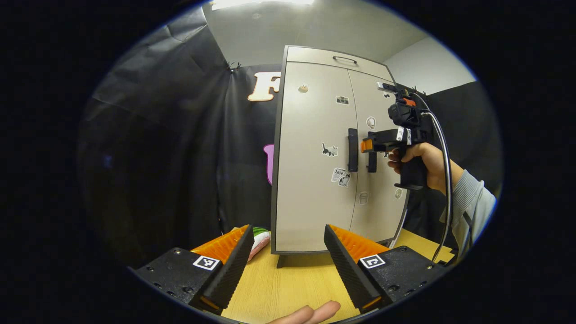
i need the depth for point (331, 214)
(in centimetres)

~42.2 cm

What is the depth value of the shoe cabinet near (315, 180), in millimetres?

~418 mm

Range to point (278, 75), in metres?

~0.810 m

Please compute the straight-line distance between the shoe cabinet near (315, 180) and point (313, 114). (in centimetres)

~22.8 cm

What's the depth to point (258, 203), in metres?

~0.858 m

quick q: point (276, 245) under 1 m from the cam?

yep

